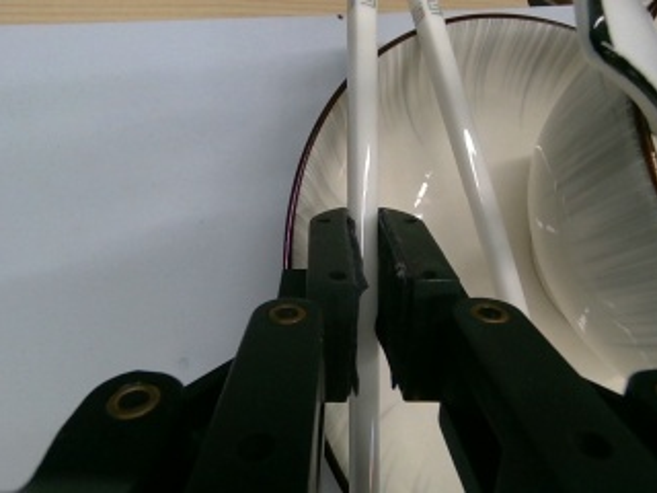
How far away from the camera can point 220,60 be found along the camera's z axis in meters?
0.147

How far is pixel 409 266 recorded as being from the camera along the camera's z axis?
8.0 centimetres

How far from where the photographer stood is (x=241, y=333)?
0.122 m

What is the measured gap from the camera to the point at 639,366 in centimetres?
10.1

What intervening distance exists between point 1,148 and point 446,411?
127mm

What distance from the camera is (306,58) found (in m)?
0.157

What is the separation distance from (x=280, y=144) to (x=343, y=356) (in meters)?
0.085

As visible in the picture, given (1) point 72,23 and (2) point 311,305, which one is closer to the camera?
(2) point 311,305

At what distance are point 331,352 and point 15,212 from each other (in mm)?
93

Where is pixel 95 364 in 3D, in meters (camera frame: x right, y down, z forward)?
(-0.057, 0.029, 0.110)

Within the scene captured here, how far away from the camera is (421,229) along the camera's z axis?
0.094 m

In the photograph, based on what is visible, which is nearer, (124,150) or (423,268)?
(423,268)

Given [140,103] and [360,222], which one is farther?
[140,103]

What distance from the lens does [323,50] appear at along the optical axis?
160 millimetres

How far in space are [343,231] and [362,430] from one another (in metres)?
0.041

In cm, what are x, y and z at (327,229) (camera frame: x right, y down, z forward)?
(0.0, -0.4, 9.6)

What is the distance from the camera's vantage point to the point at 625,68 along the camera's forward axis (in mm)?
64
